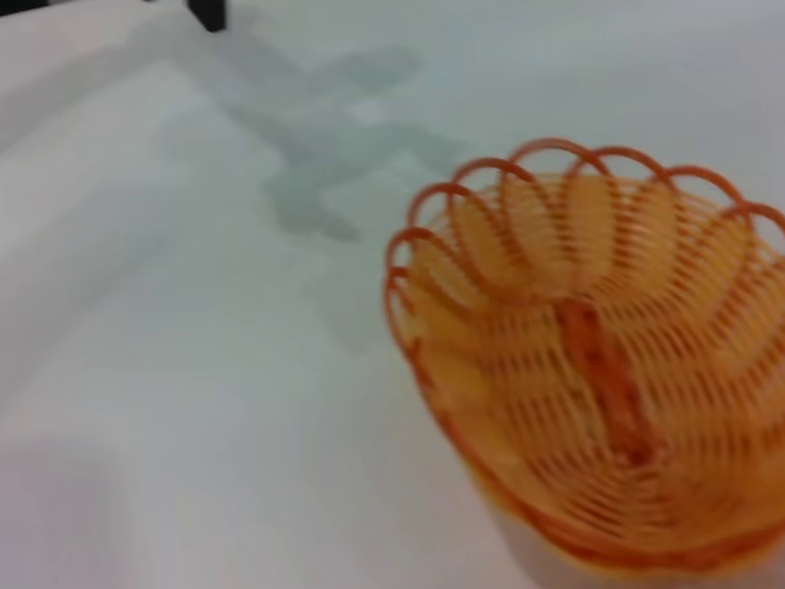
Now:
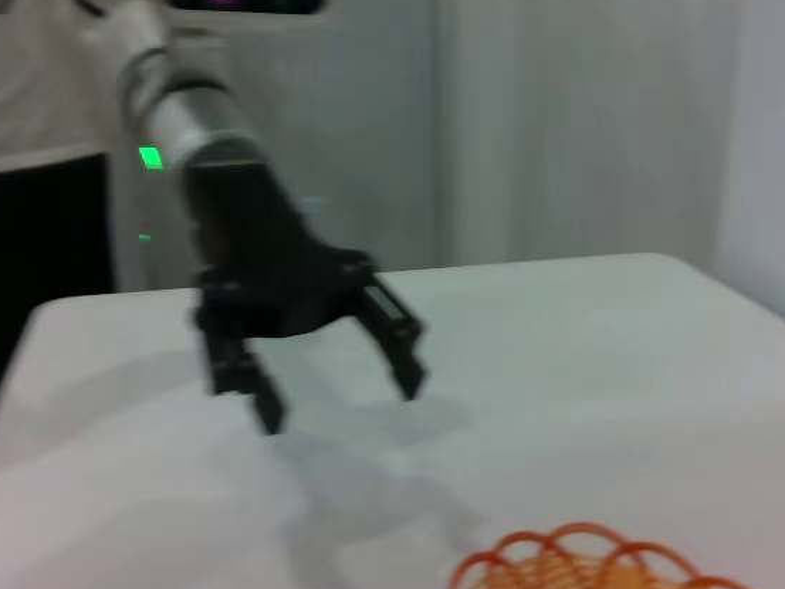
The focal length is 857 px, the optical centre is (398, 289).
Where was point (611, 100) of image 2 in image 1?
out of view
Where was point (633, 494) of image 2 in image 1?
[603, 124]
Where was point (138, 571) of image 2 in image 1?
[106, 256]
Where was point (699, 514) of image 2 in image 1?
[670, 133]
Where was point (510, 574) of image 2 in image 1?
[472, 201]
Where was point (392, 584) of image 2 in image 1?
[361, 236]
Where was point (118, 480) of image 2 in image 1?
[72, 180]
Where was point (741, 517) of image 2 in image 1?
[714, 129]
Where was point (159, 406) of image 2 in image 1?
[104, 108]
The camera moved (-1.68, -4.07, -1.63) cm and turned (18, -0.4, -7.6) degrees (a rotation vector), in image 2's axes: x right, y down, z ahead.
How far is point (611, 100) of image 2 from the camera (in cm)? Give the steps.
Match in image 1: out of view, so can't triangulate
Depth: about 107.0 cm
